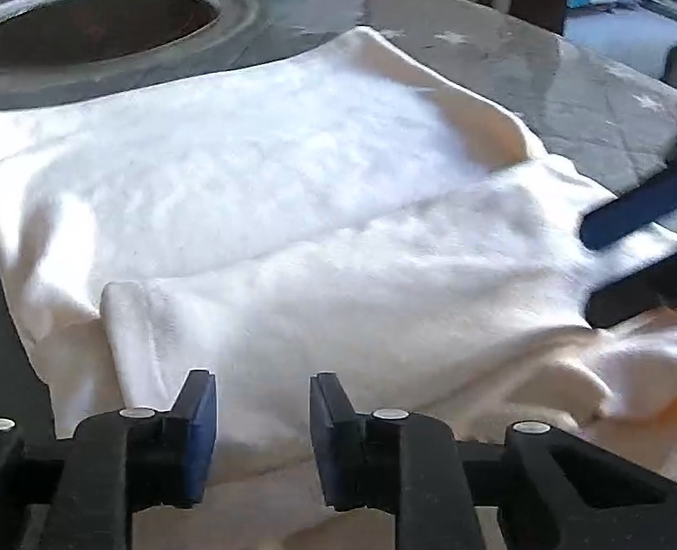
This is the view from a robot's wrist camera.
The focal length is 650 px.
Q1. please estimate depth for pixel (602, 433)
Answer in cm. Leave out the unit.
A1. 18.9

Q2. Guess how far pixel (39, 13) is from the lens. Answer in cm. Leave out the unit.
A2. 54.4

Q3. Estimate how far from the lens pixel (642, 9) is. Answer in cm. Leave out the unit.
A3. 315.3

Q4. i need the depth for pixel (94, 357)
Answer in cm. Leave out the unit.
A4. 18.5

